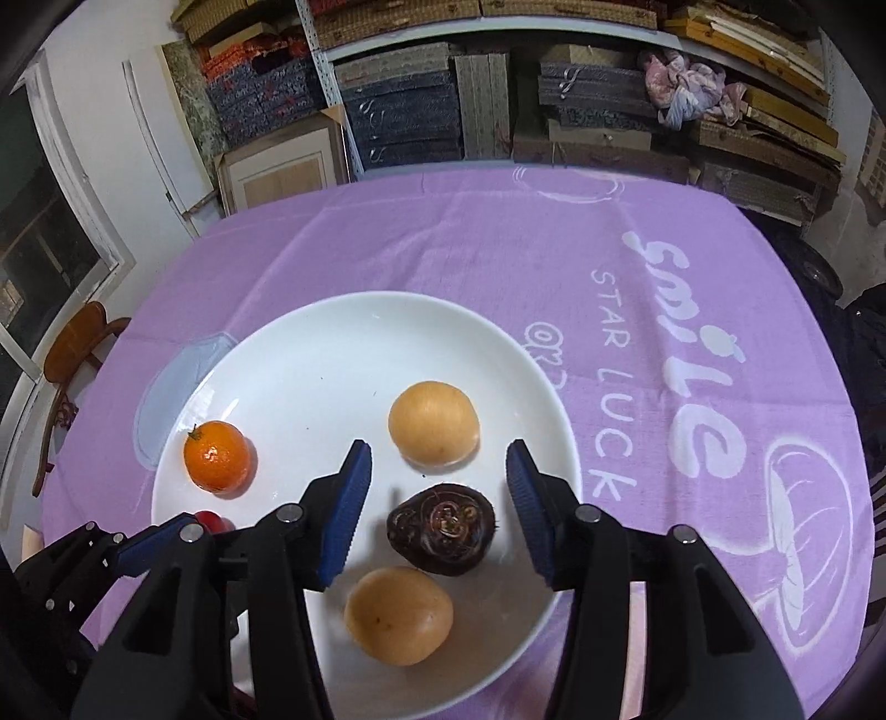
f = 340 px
Question: Pushing the orange mandarin seen at [216, 456] in a straight line until it touches the yellow round fruit seen at [433, 422]: which way does the orange mandarin seen at [216, 456] travel in the camera's view, right or left? Answer in JSON.
Answer: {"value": "right"}

Question: Does a push to the right in the image carry the orange mandarin seen at [216, 456] toward or away from the dark wrinkled fruit seen at [440, 521]? Answer in JSON.
Answer: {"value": "toward"}

